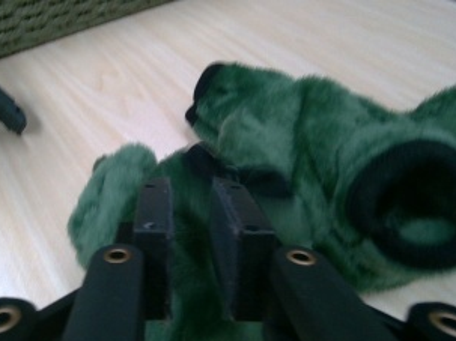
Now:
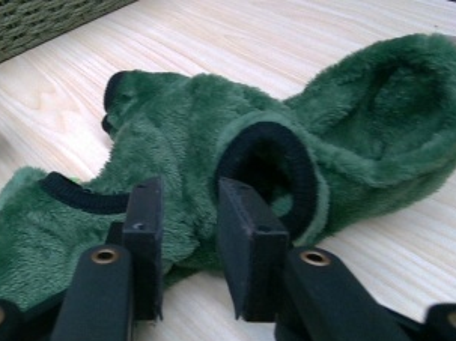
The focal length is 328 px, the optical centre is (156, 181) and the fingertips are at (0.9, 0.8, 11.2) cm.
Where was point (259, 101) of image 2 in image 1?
[379, 112]
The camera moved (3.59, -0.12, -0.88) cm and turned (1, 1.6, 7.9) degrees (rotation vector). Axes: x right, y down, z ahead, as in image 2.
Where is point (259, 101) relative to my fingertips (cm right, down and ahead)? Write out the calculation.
In image 1: (379, 112)
Lens distortion: small
With the camera's turn undone = (379, 112) rotated by (-1, -1.6, -7.9) degrees = (354, 90)
Disparity in x = 354 - 259 = 95 px
Pixels from centre = 354 - 156 = 198 px
Depth = (focal length · move right - pixels from centre · move ahead) / disparity = (328 · 3.59 - 198 · (-0.88)) / 95 = (1177.52 - (-174.24)) / 95 = 1351.76 / 95 = 14.2 cm
Right of the camera = (x - centre x) · depth / focal length = (259 - 156) · 14.2 / 328 = 4.5 cm
Down from the camera = (y - centre y) · depth / focal length = (101 - 181) · 14.2 / 328 = -3.5 cm
Offset = (right, down, depth) - fingertips = (4.5, -3.5, 14.2) - (0.9, 0.8, 11.2) = (3.6, -4.3, 3.0) cm
Between the fingers? no
